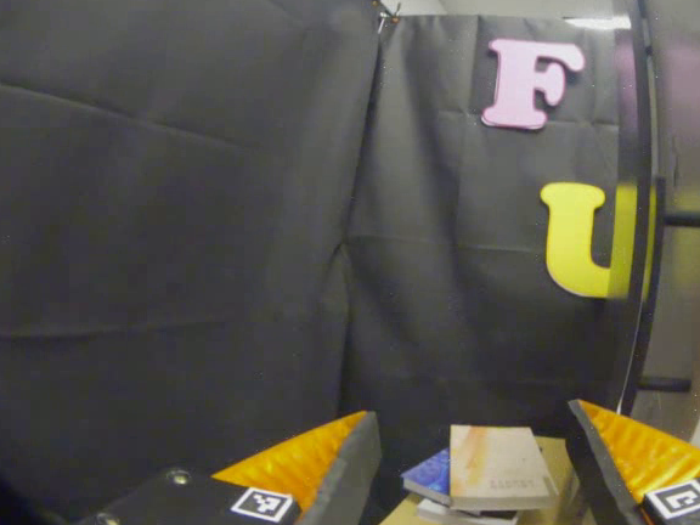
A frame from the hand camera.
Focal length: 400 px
Query: In this image, which is closer: point (398, 167) or point (147, 322)?
Result: Point (147, 322), by the look of it.
Query: I'm checking: point (385, 107) further than 22 inches from the camera? (yes/no)
Result: Yes
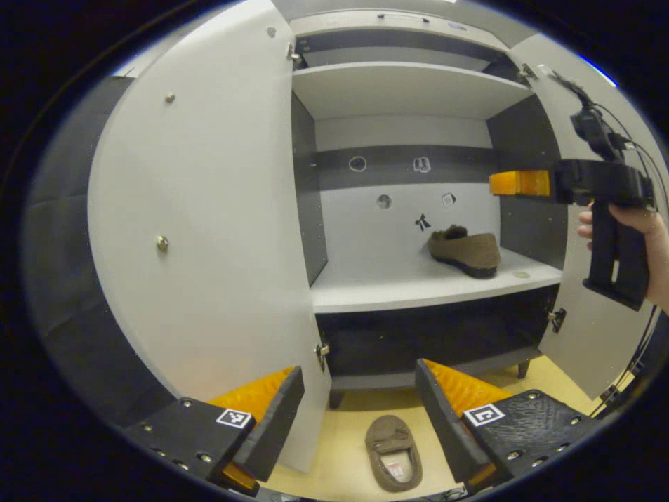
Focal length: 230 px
Query: In this image, which is closer: point (349, 85) or point (480, 163)?
Result: Point (349, 85), by the look of it.
Query: I'm checking: point (189, 137) further than 8 inches from the camera? (yes/no)
Result: No
